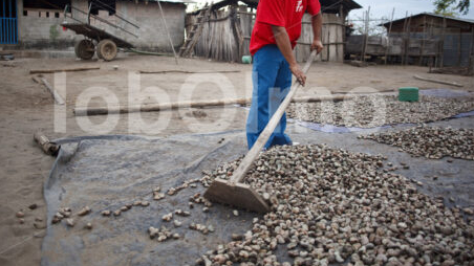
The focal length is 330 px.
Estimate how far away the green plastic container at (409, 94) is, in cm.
513.3
